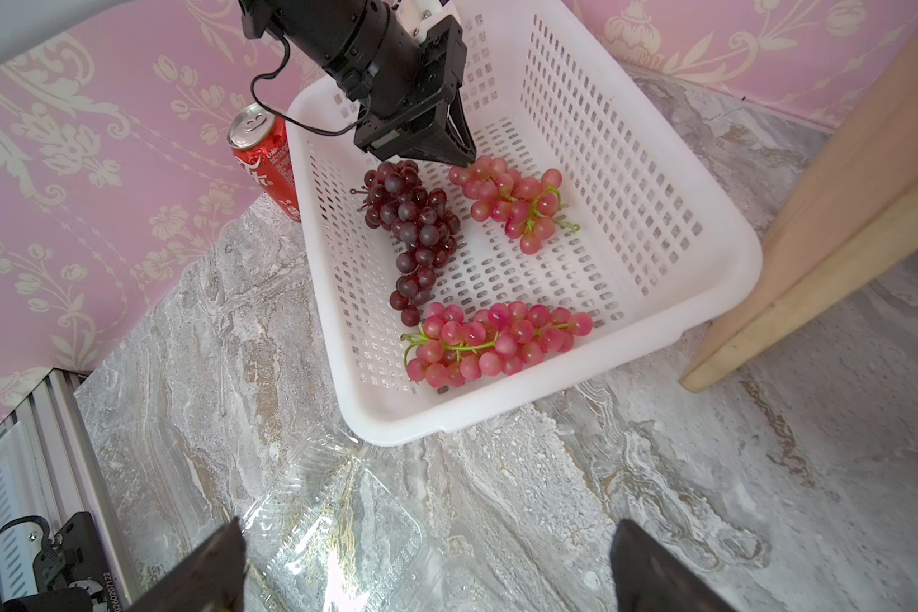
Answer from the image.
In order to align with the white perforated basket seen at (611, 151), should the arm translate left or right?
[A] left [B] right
B

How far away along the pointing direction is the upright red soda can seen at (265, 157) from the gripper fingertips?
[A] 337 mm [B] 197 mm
A

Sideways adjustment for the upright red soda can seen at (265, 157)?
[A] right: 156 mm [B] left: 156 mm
B

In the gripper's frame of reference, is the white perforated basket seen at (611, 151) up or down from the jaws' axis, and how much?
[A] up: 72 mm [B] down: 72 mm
A

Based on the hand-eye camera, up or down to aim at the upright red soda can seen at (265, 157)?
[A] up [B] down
A

